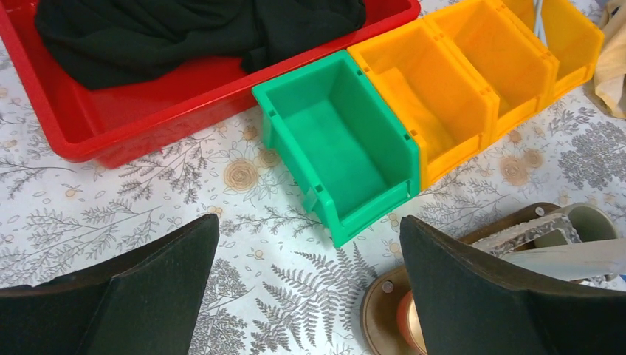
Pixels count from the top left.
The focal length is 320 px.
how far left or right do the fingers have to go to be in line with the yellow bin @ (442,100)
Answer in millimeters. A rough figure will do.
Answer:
170 right
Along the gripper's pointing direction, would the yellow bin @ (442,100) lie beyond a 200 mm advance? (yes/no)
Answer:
yes
